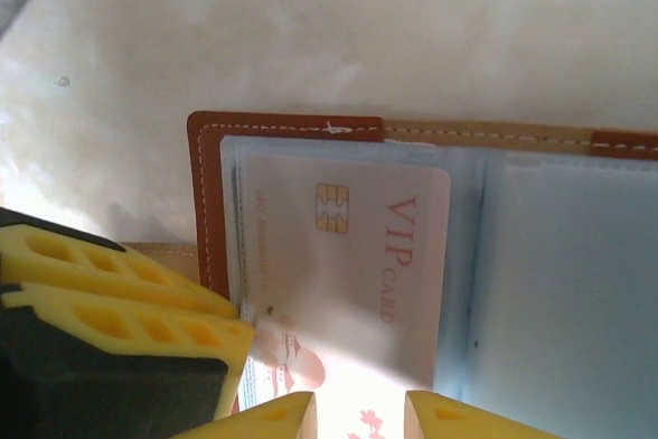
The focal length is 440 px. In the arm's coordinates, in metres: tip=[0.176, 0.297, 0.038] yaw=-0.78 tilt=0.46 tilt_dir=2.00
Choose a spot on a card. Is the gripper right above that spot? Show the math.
Card: at (339, 254)
Going straight down, the gripper lands at: (390, 369)
Offset right in the image ≈ -0.014 m
Offset up in the image ≈ 0.027 m
Image right, in the arm's axes = (cos(yaw), sin(yaw)) = (cos(-0.78), sin(-0.78)) = (0.711, -0.703)
Image up, in the arm's axes = (-sin(yaw), cos(yaw)) = (0.703, 0.711)
Move = offset right × image right + offset up × image up = -0.014 × (0.711, -0.703) + 0.027 × (0.703, 0.711) = (0.009, 0.029) m
Target = tip + move = (0.176, 0.297) + (0.009, 0.029) = (0.185, 0.326) m
Distance to move = √(0.009² + 0.029²) = 0.030 m
Lined up (within 0.02 m)? 0.030 ≥ 0.02, so no
